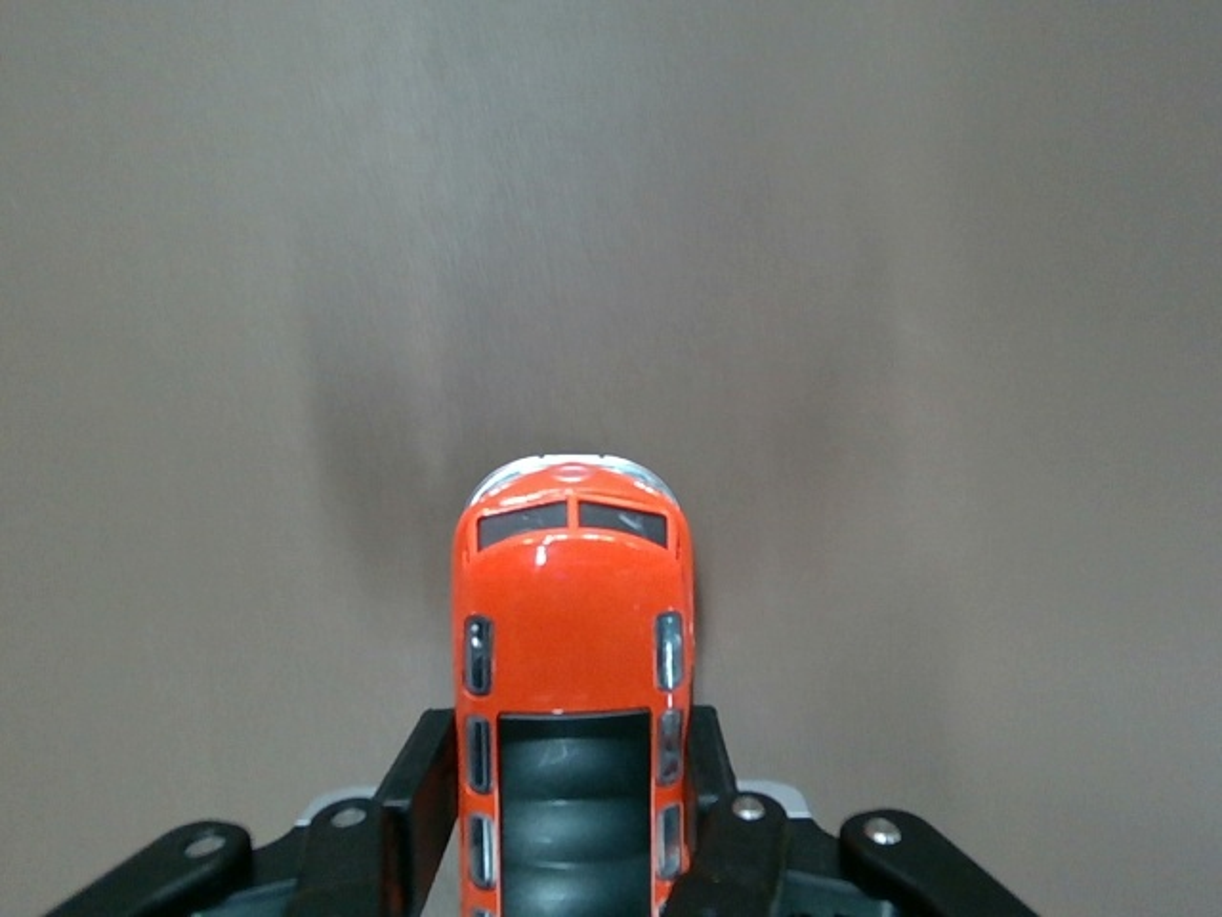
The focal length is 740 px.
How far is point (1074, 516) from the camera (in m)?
0.19
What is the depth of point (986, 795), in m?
0.19
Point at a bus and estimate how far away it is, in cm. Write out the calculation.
Location: (575, 631)
Opposite edges: (455, 685), (690, 685)
Size in the image = 690 - 455 = 235 px
True size ~ 4.3 cm
Distance = focal length * true size / size in the image = 740 * 4.3 / 235 = 13.5 cm
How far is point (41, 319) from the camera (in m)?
0.17
